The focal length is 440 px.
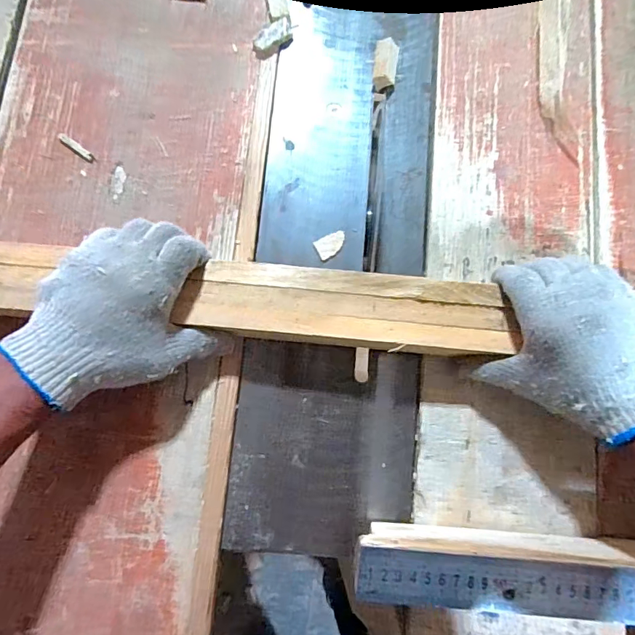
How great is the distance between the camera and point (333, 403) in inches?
14.84

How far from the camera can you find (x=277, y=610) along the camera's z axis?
106.2 cm

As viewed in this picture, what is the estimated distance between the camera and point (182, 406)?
36.9 centimetres

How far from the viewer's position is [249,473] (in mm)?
363

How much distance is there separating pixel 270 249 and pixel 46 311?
0.18 metres

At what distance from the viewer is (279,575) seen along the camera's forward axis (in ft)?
3.54

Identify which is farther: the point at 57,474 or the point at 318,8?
the point at 318,8

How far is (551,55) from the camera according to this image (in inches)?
16.47

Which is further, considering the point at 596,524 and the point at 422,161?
the point at 422,161

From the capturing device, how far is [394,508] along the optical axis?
361 millimetres

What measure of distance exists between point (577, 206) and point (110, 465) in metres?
0.46

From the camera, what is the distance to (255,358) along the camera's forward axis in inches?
14.87

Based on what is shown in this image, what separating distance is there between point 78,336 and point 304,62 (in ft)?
1.09

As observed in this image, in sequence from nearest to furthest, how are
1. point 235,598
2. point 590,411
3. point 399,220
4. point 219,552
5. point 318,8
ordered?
point 590,411 < point 219,552 < point 399,220 < point 318,8 < point 235,598

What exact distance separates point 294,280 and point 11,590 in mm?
325

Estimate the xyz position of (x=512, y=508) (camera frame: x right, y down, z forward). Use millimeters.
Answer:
(157, 154, 357)

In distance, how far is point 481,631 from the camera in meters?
0.34

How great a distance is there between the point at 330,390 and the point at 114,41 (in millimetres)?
401

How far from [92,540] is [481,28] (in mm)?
583

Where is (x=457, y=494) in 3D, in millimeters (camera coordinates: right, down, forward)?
(114, 144, 360)

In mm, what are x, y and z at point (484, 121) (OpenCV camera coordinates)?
(159, -187, 427)

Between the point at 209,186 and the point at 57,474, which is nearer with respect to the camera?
the point at 57,474

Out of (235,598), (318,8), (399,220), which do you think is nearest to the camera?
(399,220)
